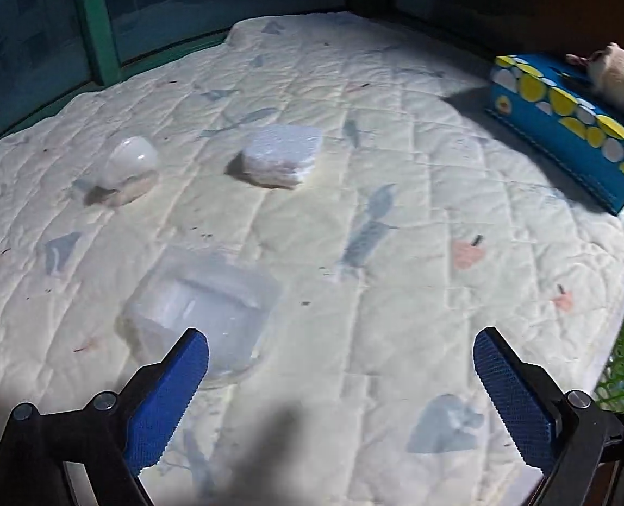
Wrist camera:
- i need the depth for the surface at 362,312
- 215 millimetres
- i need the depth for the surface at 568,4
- 262 millimetres
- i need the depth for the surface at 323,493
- 148 millimetres
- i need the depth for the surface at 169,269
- 237 millimetres
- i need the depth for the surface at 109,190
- 293 millimetres
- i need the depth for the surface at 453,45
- 549 millimetres
